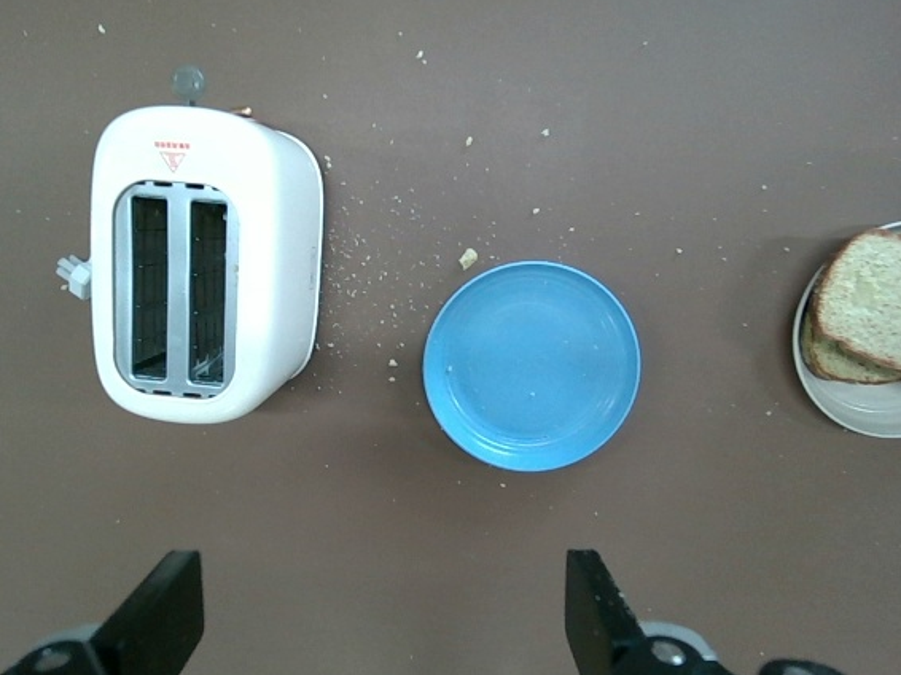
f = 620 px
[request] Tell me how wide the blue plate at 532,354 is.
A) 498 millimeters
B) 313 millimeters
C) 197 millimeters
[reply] C) 197 millimeters
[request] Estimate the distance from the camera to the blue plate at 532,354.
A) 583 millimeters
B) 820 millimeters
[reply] A) 583 millimeters
